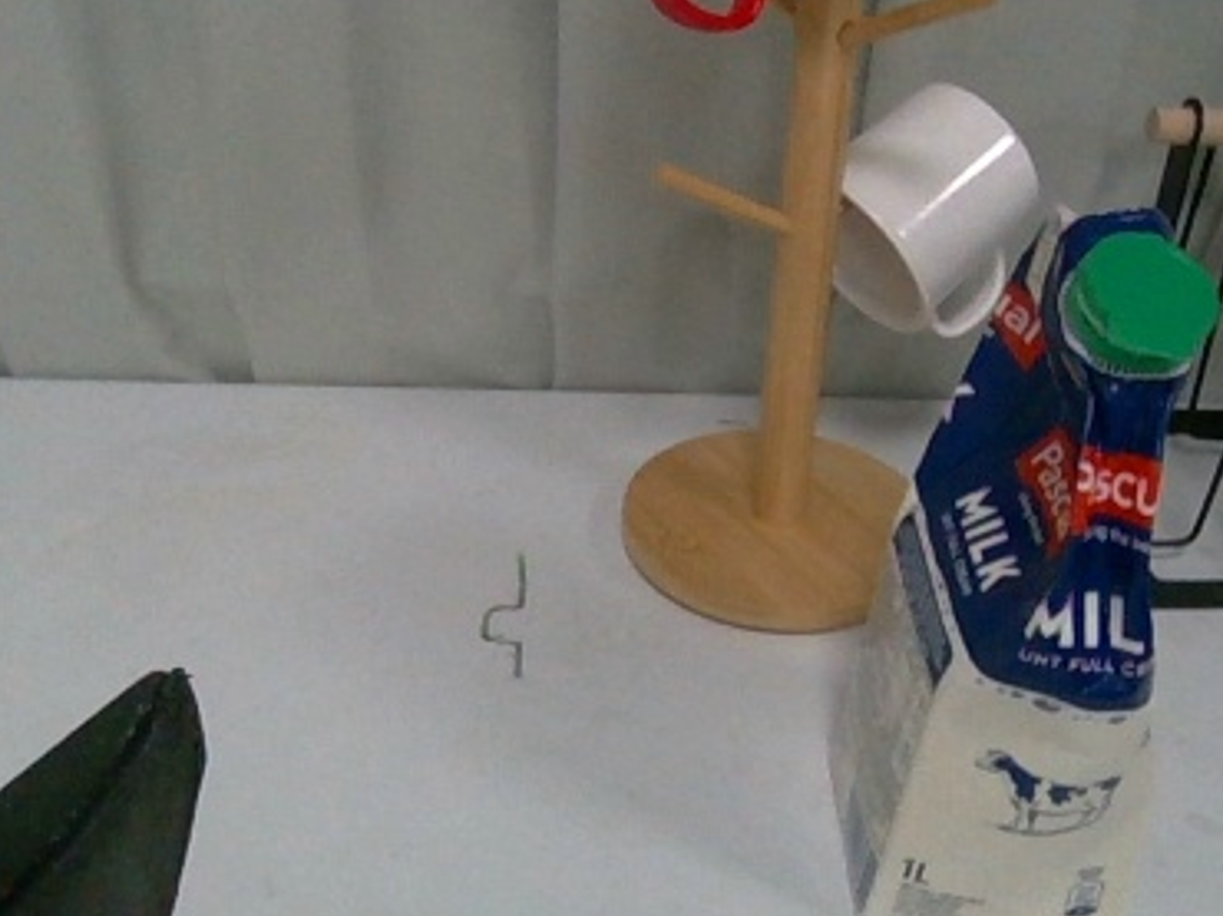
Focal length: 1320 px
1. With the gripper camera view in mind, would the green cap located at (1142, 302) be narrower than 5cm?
Yes.
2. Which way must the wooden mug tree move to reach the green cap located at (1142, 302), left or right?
Right.
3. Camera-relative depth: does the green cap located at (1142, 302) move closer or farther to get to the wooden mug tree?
Farther.
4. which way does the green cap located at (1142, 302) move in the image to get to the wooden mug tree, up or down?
Down.
